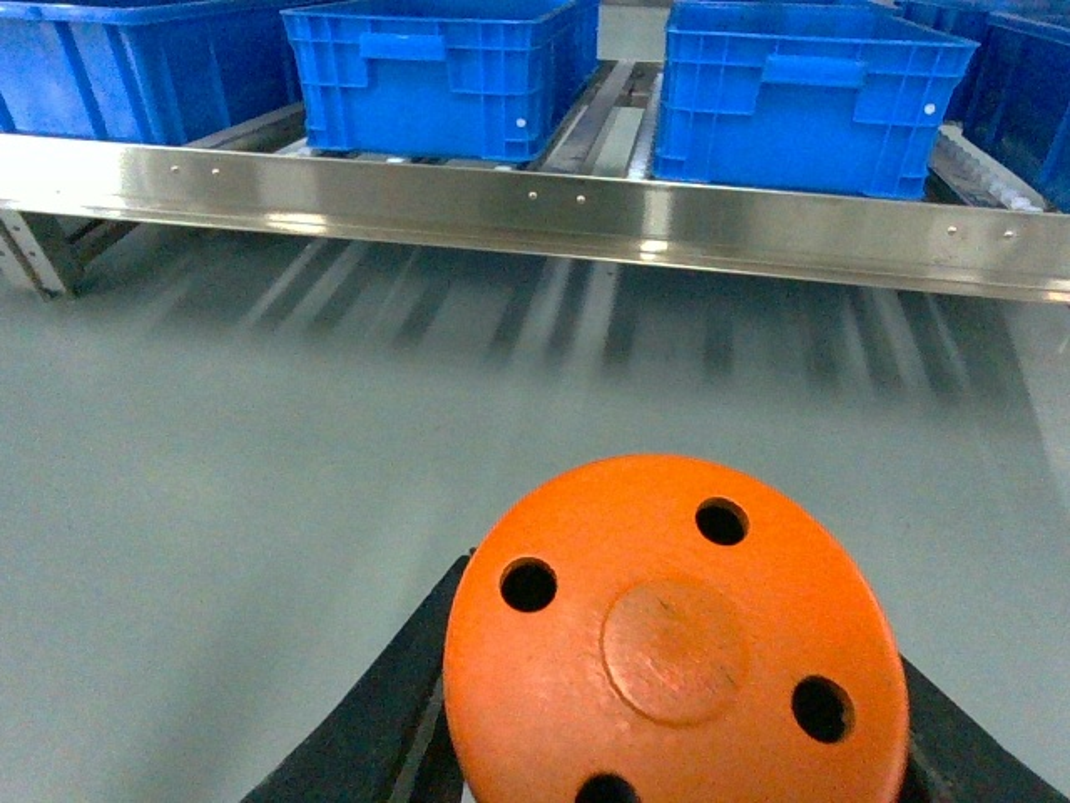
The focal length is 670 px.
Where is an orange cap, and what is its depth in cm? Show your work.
Pixel: (676, 636)
Edge pixels: (448, 629), (888, 629)
Span in the image = 888 - 448 = 440 px
Physical span ~ 4.6 cm
Distance = focal length * physical span / span in the image = 670 * 4.6 / 440 = 7.0 cm
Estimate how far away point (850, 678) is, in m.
0.065
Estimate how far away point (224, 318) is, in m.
1.207
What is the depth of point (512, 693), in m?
0.065
